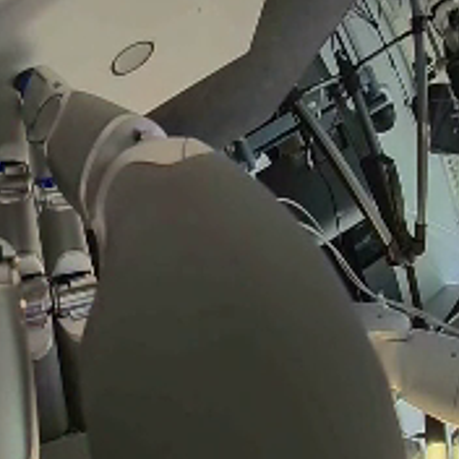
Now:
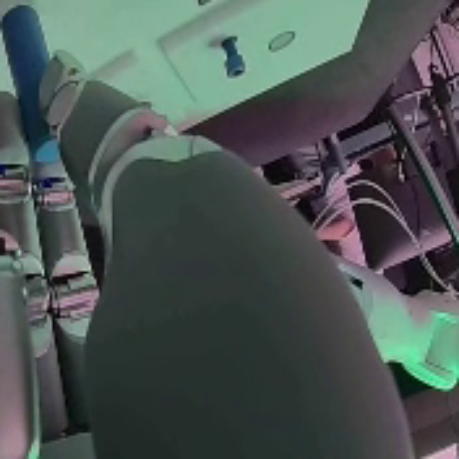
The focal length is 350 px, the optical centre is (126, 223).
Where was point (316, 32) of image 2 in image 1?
[196, 34]
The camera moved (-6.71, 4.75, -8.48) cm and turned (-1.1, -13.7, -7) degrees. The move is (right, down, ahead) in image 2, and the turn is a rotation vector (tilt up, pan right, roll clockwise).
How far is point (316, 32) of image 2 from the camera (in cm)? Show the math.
Same point in image 1: (196, 34)
Lens distortion: too large to triangulate
Depth ≈ 24.6 cm
